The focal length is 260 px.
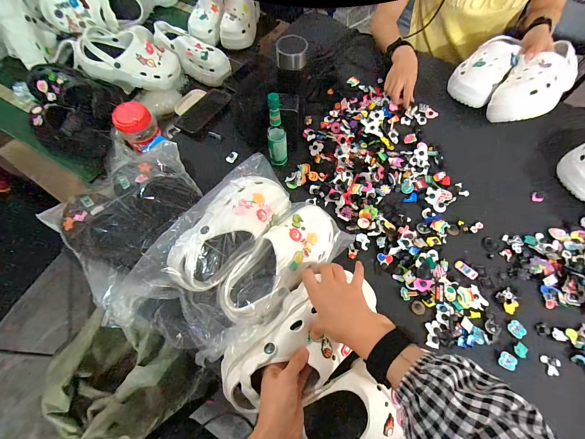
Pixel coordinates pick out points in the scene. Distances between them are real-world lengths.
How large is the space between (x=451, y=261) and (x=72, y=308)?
4.787ft

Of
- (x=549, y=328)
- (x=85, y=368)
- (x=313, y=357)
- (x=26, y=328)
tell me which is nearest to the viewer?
(x=313, y=357)

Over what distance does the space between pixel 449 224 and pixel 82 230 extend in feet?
2.306

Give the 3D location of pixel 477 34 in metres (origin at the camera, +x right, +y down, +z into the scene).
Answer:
(0.508, -0.507, 0.725)

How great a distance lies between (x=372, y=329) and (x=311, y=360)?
138 millimetres

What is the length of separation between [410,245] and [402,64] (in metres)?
0.461

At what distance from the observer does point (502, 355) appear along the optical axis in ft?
1.487

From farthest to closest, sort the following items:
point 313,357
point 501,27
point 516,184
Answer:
1. point 501,27
2. point 516,184
3. point 313,357

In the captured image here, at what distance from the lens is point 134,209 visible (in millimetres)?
460

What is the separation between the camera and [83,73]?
73.1cm

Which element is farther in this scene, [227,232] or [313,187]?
[313,187]

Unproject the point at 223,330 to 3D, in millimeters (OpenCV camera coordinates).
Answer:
(-99, 161, 380)

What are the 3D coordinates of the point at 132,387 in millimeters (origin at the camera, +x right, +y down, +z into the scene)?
(-496, 520, 818)

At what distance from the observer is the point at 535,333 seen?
18.41 inches

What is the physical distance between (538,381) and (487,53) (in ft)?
2.314

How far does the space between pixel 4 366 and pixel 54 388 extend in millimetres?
398

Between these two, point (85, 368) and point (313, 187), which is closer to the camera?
point (313, 187)

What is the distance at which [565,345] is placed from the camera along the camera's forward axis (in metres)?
0.459

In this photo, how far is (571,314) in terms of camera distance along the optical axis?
481 millimetres

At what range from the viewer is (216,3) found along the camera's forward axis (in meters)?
0.897

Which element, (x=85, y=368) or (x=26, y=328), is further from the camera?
(x=26, y=328)

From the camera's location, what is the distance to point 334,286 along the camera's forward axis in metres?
0.376

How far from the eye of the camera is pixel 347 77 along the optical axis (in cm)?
72.8
